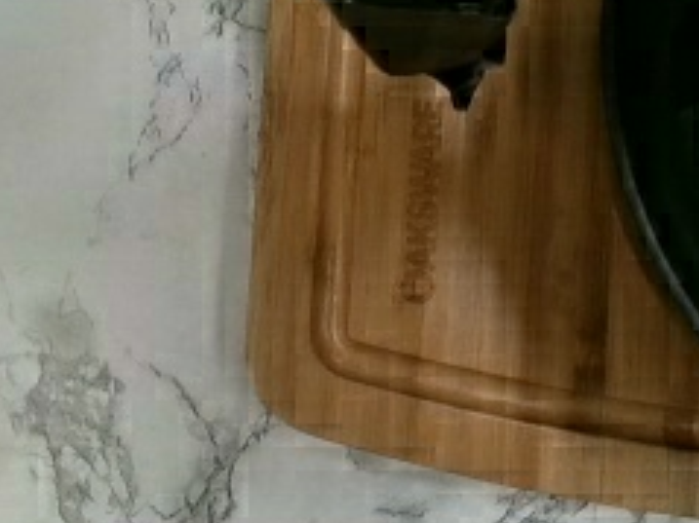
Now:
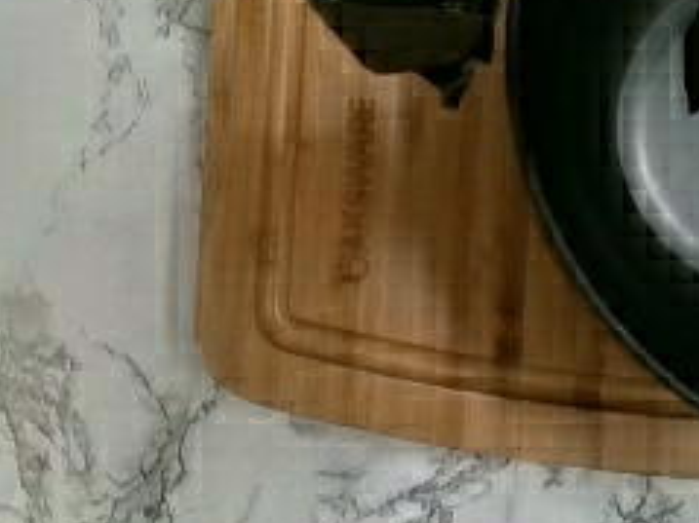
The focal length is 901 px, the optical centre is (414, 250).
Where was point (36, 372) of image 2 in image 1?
[78, 394]
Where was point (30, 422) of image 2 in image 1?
[71, 447]
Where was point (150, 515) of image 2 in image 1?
out of view
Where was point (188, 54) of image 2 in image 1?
[242, 54]
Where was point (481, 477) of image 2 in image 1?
[555, 520]
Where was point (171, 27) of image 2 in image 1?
[224, 25]
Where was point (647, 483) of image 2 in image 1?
out of view
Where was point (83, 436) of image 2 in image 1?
[126, 464]
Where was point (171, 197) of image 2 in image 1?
[221, 207]
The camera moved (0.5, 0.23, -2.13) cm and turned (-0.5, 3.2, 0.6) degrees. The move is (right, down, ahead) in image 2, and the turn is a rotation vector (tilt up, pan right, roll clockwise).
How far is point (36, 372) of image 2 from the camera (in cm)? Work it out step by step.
In image 1: (78, 394)
Lens distortion: small
With the camera's turn undone = (78, 394) rotated by (0.5, -3.2, -0.6) degrees = (21, 393)
Parallax in y = 393 - 372 = 21 px
Pixels from centre = 393 - 250 = 143 px
Depth = (focal length * move down - pixels from centre * move ahead) / parallax = (901 * 0.23 - 143 * (-2.13)) / 21 = (207.23 - (-304.59)) / 21 = 511.82 / 21 = 24.4 cm
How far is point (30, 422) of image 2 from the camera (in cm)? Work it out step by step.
In image 1: (71, 447)
Lens distortion: small
With the camera's turn undone = (71, 447) rotated by (0.5, -3.2, -0.6) degrees = (15, 447)
Parallax in y = 447 - 422 = 25 px
Pixels from centre = 447 - 250 = 197 px
Depth = (focal length * move down - pixels from centre * move ahead) / parallax = (901 * 0.23 - 197 * (-2.13)) / 25 = (207.23 - (-419.61)) / 25 = 626.84 / 25 = 25.1 cm
